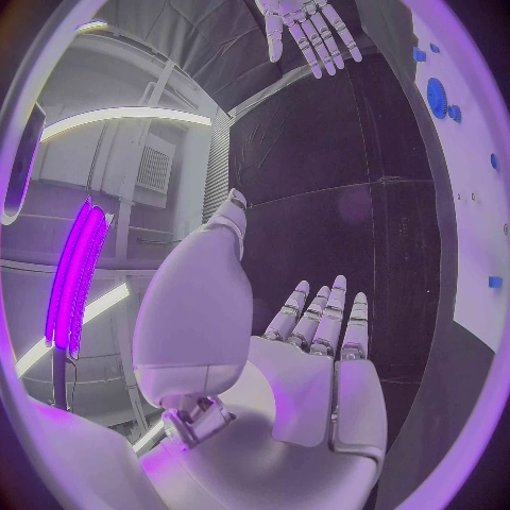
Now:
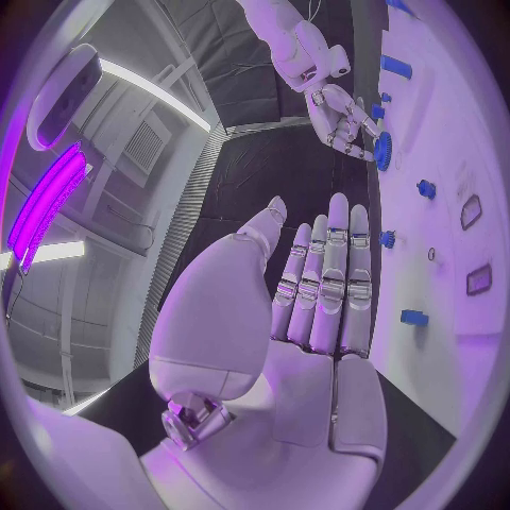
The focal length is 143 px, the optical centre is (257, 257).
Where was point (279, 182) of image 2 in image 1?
[302, 145]
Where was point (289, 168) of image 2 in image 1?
[309, 126]
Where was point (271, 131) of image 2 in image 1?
[277, 94]
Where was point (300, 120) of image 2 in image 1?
[302, 71]
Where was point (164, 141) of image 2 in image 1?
[170, 155]
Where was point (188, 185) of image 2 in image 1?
[208, 185]
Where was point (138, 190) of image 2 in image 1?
[161, 211]
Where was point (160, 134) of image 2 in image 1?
[165, 150]
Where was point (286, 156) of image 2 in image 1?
[302, 115]
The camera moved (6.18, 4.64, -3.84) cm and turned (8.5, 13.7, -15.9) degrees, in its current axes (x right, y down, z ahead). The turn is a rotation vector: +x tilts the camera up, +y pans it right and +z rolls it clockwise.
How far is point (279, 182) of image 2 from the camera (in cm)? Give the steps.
In image 1: (302, 145)
Lens distortion: too large to triangulate
Depth by eye ≈ 88.7 cm
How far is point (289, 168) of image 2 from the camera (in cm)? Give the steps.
In image 1: (309, 126)
Lens distortion: too large to triangulate
Depth by eye ≈ 87.9 cm
